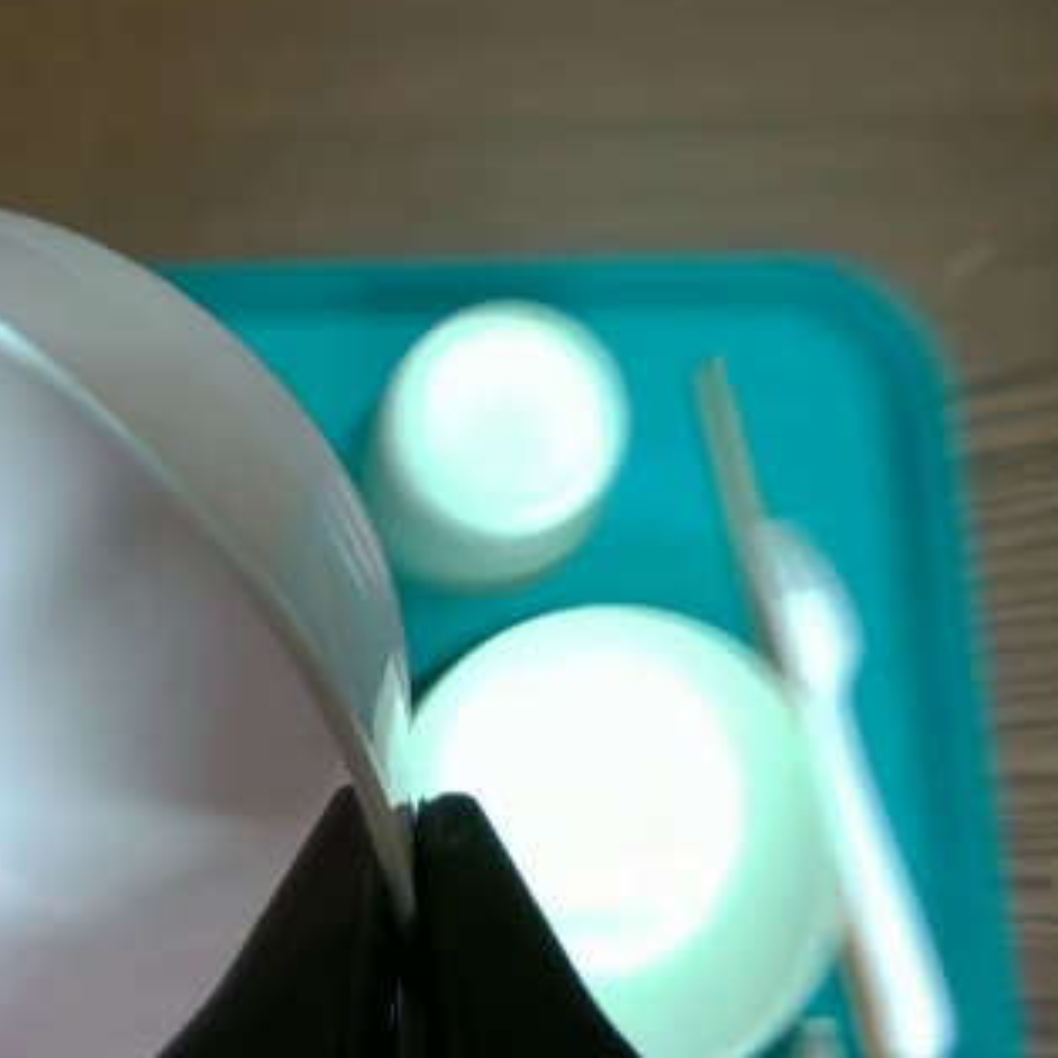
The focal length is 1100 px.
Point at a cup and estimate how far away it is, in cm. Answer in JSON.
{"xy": [611, 722], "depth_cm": 32.5}
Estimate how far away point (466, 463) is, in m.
0.260
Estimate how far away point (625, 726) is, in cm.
32.4
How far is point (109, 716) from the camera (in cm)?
14.6
